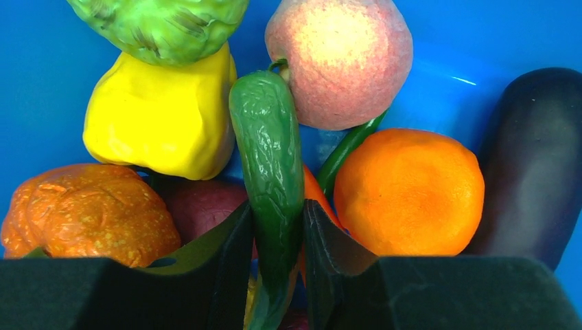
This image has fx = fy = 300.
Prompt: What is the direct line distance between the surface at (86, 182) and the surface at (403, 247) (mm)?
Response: 144mm

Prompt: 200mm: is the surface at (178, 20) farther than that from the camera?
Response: No

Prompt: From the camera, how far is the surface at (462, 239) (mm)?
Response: 139mm

